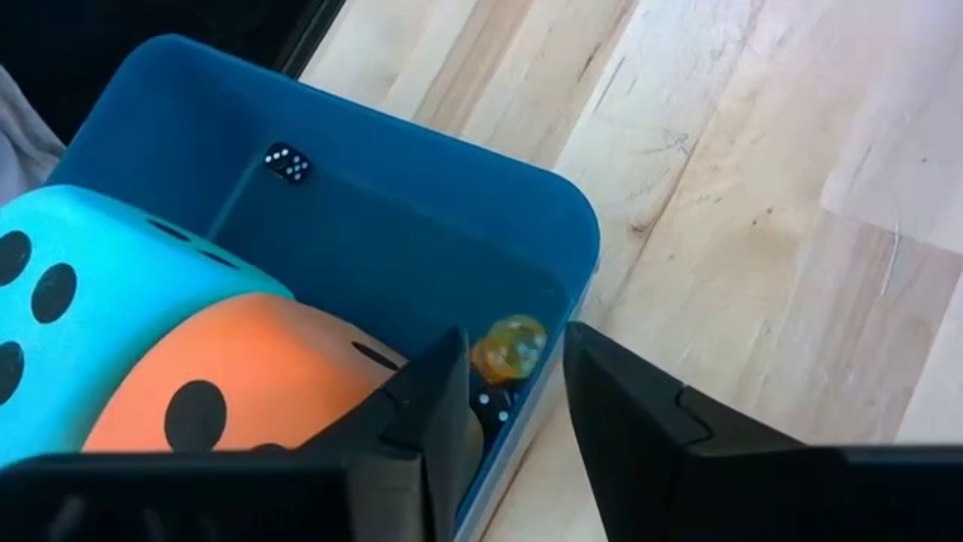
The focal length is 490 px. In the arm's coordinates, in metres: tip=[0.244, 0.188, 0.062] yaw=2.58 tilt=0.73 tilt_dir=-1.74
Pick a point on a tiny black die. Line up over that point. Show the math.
Tiny black die: pixel (286, 163)
Going straight down, the gripper lands at: (571, 377)
Offset right in the picture ≈ -0.117 m
Offset up in the picture ≈ 0.094 m
Picture right, in the arm's axes = (cos(yaw), sin(yaw)) = (cos(2.58), sin(2.58)) = (-0.846, 0.533)
Picture up, in the arm's axes = (-sin(yaw), cos(yaw)) = (-0.533, -0.846)
Move = offset right × picture right + offset up × picture up = -0.117 × (-0.846, 0.533) + 0.094 × (-0.533, -0.846) = (0.049, -0.142) m
Goal = tip + move = (0.244, 0.188) + (0.049, -0.142) = (0.293, 0.046) m
Distance to move = √(0.049² + (-0.142)²) = 0.150 m
Lined up before moving (within 0.02 m)? 0.150 ≥ 0.02, so no
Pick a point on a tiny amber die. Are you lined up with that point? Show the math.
Tiny amber die: pixel (509, 350)
Going straight down, the gripper lands at: (571, 377)
Offset right in the picture ≈ -0.019 m
Offset up in the picture ≈ 0.009 m
Picture right, in the arm's axes = (cos(yaw), sin(yaw)) = (cos(2.58), sin(2.58)) = (-0.846, 0.533)
Picture up, in the arm's axes = (-sin(yaw), cos(yaw)) = (-0.533, -0.846)
Move = offset right × picture right + offset up × picture up = -0.019 × (-0.846, 0.533) + 0.009 × (-0.533, -0.846) = (0.011, -0.018) m
Goal = tip + move = (0.244, 0.188) + (0.011, -0.018) = (0.255, 0.170) m
Distance to move = √(0.011² + (-0.018)²) = 0.021 m
Lined up (within 0.02 m)? 0.021 ≥ 0.02, so no
